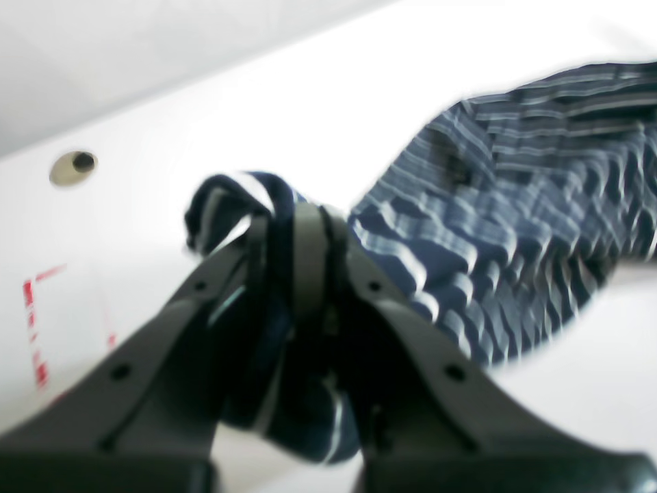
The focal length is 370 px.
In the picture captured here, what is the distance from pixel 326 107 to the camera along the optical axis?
49.1 cm

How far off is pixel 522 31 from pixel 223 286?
609 millimetres

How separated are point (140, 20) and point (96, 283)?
1.201 feet

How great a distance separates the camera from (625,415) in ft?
1.01

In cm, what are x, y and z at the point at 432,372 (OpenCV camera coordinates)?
(1.7, 2.1, 6.4)

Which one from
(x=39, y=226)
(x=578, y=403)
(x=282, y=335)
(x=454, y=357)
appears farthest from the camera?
(x=39, y=226)

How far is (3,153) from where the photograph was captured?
51.9cm

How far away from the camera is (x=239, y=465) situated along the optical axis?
30.4cm

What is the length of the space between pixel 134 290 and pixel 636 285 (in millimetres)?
481

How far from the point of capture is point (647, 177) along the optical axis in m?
0.38

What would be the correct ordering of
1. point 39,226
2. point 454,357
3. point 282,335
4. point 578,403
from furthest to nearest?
1. point 39,226
2. point 578,403
3. point 282,335
4. point 454,357

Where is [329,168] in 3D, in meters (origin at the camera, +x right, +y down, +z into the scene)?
(0.000, -0.092, 0.441)

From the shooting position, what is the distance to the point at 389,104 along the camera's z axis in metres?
0.48

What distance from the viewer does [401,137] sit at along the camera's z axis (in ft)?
1.49

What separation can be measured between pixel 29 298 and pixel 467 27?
26.33 inches

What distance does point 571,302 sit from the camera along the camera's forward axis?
33.2 cm

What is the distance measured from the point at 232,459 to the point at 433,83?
1.597 ft

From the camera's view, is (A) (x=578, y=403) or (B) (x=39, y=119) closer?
(A) (x=578, y=403)

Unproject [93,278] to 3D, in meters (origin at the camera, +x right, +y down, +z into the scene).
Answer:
(-0.265, 0.036, 0.395)

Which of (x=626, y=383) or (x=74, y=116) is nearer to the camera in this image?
(x=626, y=383)

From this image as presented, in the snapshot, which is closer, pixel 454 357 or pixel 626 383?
pixel 454 357

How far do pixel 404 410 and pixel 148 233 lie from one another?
1.366 feet

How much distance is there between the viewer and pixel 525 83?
47.9 centimetres
